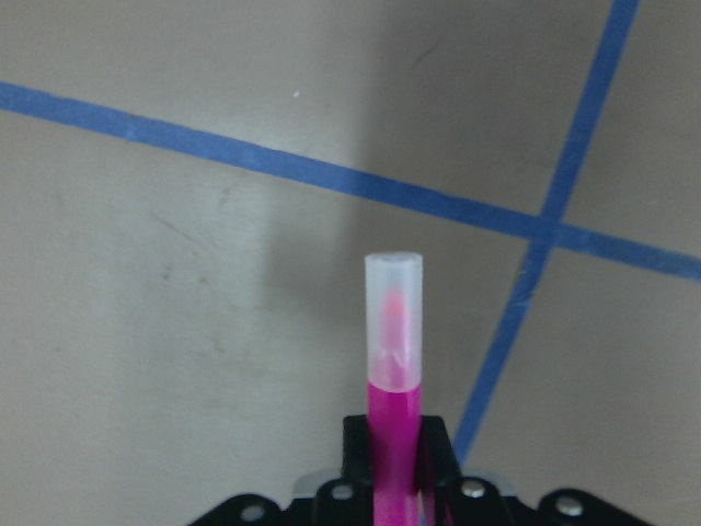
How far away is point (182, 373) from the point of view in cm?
22.1

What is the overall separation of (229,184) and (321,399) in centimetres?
10.2

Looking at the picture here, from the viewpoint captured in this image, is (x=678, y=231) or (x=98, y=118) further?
(x=678, y=231)

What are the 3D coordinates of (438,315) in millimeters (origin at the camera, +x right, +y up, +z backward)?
(37, -22, -221)

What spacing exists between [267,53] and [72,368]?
15.5cm

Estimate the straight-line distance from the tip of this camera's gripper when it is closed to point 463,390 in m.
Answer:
0.081

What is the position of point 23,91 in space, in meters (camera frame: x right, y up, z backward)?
(-0.123, 0.065, -0.188)

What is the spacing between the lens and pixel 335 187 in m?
0.203

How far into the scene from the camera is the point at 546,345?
8.95 inches

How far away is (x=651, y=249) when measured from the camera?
217 mm

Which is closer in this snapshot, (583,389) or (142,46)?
(142,46)

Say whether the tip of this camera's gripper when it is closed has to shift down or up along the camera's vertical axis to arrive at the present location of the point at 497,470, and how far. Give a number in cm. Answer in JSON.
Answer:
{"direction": "down", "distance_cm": 4.1}

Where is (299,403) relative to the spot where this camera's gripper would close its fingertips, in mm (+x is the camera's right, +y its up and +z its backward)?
(-37, -5, -69)

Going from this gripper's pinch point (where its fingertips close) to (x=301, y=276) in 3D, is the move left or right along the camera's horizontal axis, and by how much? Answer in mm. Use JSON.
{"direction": "left", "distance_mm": 34}

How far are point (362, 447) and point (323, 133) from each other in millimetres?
118

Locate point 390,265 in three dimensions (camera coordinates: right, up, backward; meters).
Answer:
(0.010, 0.000, -0.137)

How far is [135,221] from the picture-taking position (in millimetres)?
203

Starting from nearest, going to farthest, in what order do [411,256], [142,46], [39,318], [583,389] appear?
[411,256] < [142,46] < [39,318] < [583,389]

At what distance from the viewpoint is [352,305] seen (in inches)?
8.55

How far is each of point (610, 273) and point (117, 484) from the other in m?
0.242

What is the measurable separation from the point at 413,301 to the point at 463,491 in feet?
0.163

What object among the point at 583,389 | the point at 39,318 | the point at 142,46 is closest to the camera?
the point at 142,46

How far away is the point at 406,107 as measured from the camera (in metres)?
0.196

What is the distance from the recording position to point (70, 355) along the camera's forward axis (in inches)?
8.53

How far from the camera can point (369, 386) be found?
0.146 metres

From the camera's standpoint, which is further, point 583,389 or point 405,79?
point 583,389

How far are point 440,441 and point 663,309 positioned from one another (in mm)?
147
